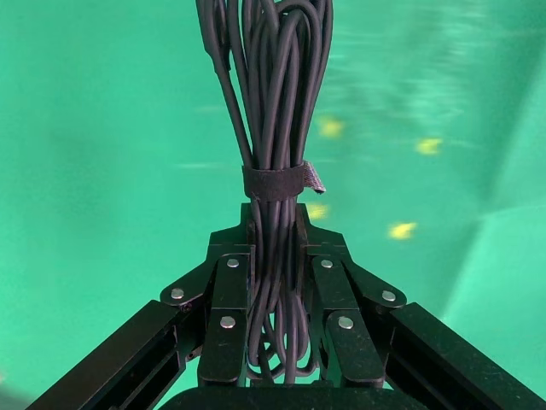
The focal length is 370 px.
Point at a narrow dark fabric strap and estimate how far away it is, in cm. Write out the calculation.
Location: (279, 181)
Edges: (282, 169), (285, 199)
Span in the image = sqrt((285 - 282)**2 + (199 - 169)**2) = 30 px
Physical span ~ 1.1 cm
Depth = focal length * physical span / span in the image = 370 * 1.1 / 30 = 13.6 cm
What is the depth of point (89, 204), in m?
0.309
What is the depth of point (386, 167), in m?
0.254
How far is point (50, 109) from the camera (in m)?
0.286
